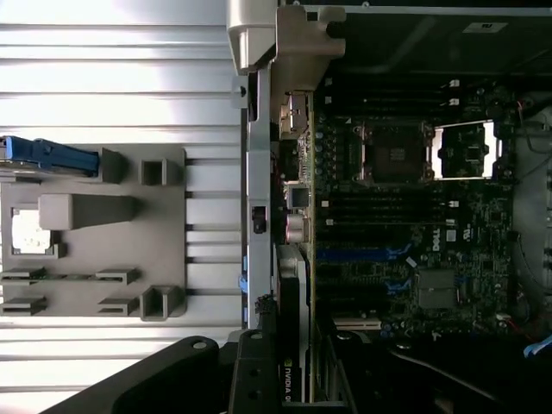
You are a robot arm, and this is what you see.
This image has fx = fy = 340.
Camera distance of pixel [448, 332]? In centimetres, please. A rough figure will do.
40 cm

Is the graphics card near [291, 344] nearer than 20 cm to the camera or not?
Yes

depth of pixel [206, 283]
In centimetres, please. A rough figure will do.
41 cm

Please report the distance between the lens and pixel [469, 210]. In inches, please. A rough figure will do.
16 in

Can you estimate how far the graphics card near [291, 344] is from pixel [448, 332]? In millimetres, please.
349 mm

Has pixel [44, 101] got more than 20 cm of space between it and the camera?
Yes

